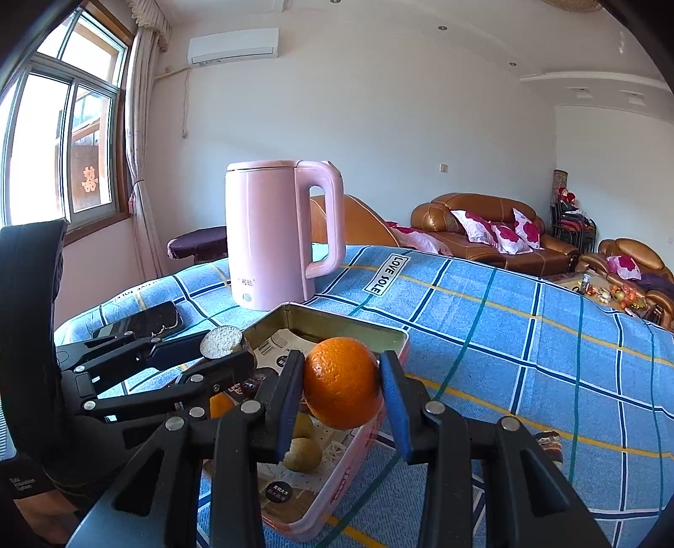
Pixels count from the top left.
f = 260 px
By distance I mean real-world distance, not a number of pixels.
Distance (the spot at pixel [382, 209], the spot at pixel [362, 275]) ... 2.13 metres
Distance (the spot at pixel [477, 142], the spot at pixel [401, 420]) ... 3.24 metres
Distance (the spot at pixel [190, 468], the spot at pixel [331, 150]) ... 2.37 metres
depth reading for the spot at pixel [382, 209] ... 2.37 metres
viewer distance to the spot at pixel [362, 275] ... 0.42 metres
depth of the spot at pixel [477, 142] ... 2.32 metres
